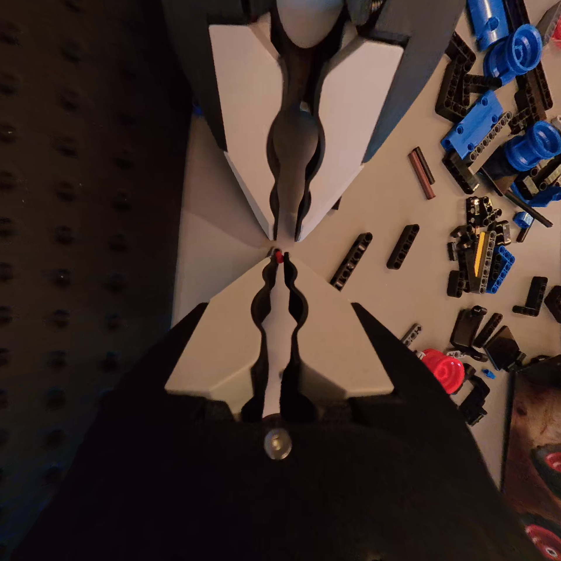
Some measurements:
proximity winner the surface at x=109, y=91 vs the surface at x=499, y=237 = the surface at x=109, y=91
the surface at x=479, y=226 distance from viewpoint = 20.3 cm
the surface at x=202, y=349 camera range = 7.5 cm
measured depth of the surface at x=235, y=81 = 8.7 cm
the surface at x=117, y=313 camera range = 12.8 cm
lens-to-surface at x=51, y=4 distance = 10.7 cm
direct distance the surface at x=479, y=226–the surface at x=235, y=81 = 22.2 cm
